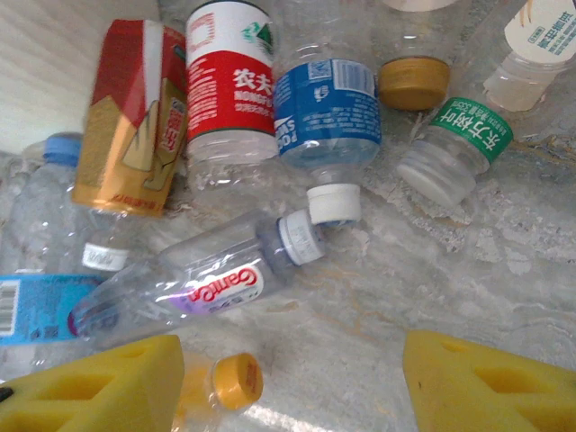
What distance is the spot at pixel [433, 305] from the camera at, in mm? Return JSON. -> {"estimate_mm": 214}
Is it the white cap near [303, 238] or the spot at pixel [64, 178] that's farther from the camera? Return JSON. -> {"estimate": "spot at pixel [64, 178]"}
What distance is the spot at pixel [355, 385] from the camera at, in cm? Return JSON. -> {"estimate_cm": 22.3}
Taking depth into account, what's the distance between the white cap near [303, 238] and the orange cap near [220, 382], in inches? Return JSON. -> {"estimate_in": 3.9}
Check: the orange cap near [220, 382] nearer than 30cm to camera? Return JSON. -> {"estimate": true}
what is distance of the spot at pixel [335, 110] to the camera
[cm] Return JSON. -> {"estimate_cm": 18.7}
